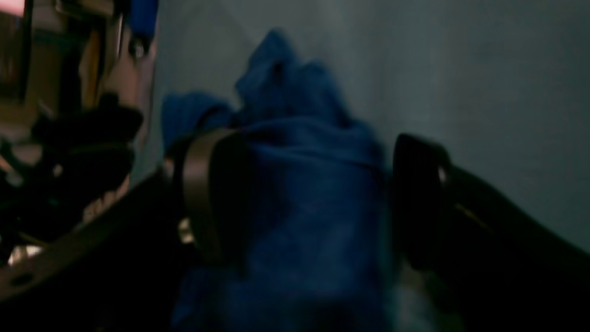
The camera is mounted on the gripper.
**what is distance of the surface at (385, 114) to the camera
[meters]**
Approx. 0.144 meters.

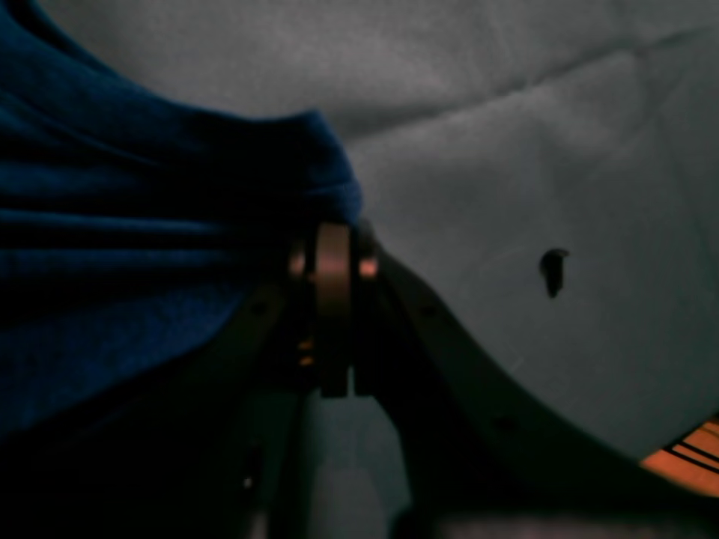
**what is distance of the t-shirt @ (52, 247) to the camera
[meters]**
Approx. 0.109 meters.

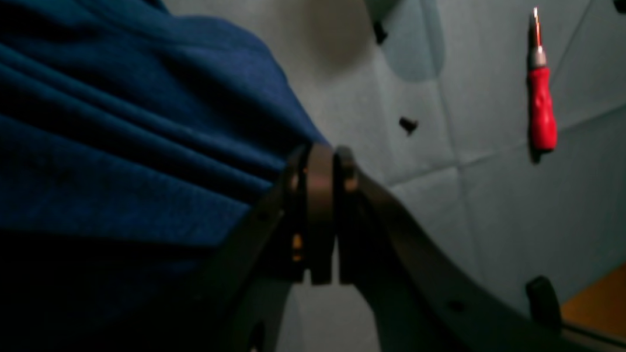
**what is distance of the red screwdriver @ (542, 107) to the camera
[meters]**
Approx. 0.305 meters.

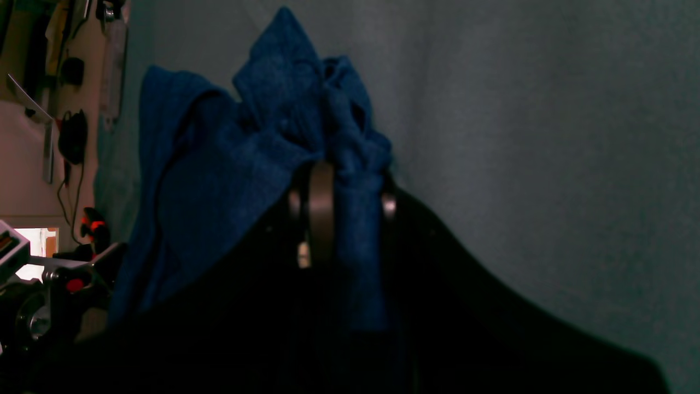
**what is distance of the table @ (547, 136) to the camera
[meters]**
Approx. 0.092 meters.

